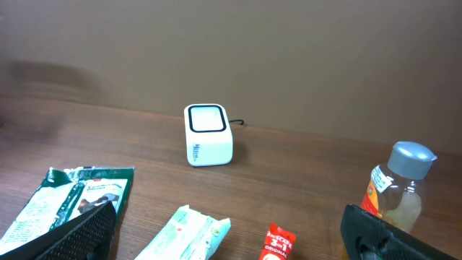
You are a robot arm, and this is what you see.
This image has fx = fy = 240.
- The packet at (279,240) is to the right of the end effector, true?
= Yes.
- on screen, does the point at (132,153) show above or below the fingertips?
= Above.
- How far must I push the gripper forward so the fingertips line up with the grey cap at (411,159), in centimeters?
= 10.2
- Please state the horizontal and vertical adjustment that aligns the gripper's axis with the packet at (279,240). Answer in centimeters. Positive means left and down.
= -5.4, 14.1
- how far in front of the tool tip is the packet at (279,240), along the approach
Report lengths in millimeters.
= 106
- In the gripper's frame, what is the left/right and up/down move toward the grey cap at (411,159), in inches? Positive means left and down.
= -6.3, 1.5
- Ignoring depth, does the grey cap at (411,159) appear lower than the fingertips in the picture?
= No.
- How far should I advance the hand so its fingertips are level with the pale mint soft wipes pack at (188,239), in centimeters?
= 11.8
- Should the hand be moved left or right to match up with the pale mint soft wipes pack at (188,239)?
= left
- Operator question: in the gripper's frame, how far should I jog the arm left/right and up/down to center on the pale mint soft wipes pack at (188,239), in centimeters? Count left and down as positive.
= 4.6, 15.4
